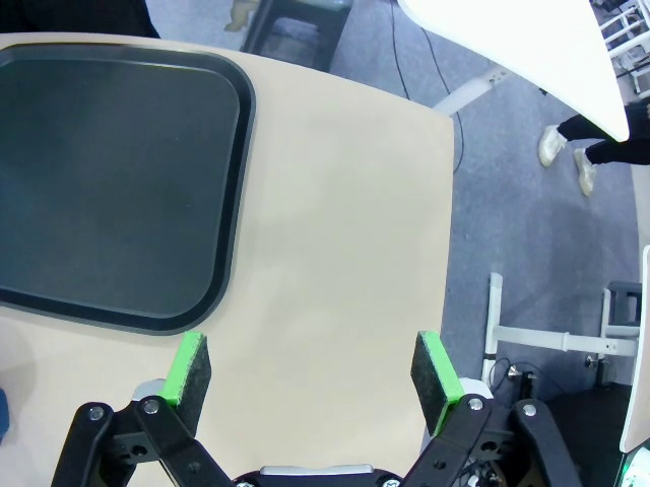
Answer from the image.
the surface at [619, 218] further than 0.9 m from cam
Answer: yep
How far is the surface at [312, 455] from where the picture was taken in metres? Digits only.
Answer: 0.32
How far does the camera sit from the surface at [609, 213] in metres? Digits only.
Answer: 1.69
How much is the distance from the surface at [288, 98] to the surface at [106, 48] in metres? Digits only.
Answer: 0.20
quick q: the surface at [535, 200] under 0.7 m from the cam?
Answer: nope
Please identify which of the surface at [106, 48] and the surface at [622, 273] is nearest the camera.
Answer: surface at [106, 48]
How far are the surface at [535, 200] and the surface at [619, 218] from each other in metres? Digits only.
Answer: 0.88
